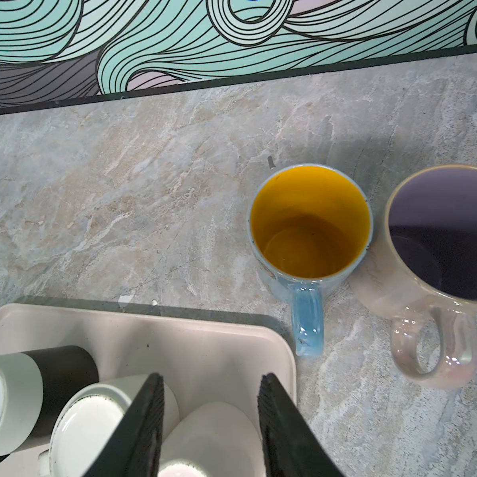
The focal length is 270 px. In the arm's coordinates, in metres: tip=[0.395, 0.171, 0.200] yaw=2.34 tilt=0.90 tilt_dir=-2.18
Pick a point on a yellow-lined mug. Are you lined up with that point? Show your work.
Yellow-lined mug: at (310, 223)
Spot straight below the gripper: (251, 369)
Offset right in the picture ≈ 0.071 m
Offset up in the picture ≈ 0.128 m
Picture right, in the arm's axes = (cos(yaw), sin(yaw)) = (cos(2.34), sin(2.34)) = (-0.696, 0.718)
Picture up, in the arm's axes = (-sin(yaw), cos(yaw)) = (-0.718, -0.696)
Move = offset right × picture right + offset up × picture up = 0.071 × (-0.696, 0.718) + 0.128 × (-0.718, -0.696) = (-0.141, -0.038) m
Goal = tip + move = (0.395, 0.171) + (-0.141, -0.038) = (0.254, 0.133) m
Distance to move = √((-0.141)² + (-0.038)²) = 0.146 m
Lined up (within 0.02 m)? 0.146 ≥ 0.02, so no
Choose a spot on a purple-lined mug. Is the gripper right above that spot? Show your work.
Purple-lined mug: at (469, 231)
Spot straight below the gripper: (251, 369)
Offset right in the picture ≈ 0.179 m
Offset up in the picture ≈ 0.093 m
Picture right, in the arm's axes = (cos(yaw), sin(yaw)) = (cos(2.34), sin(2.34)) = (-0.696, 0.718)
Picture up, in the arm's axes = (-sin(yaw), cos(yaw)) = (-0.718, -0.696)
Move = offset right × picture right + offset up × picture up = 0.179 × (-0.696, 0.718) + 0.093 × (-0.718, -0.696) = (-0.191, 0.064) m
Goal = tip + move = (0.395, 0.171) + (-0.191, 0.064) = (0.204, 0.235) m
Distance to move = √((-0.191)² + 0.064²) = 0.201 m
Lined up (within 0.02 m)? 0.201 ≥ 0.02, so no
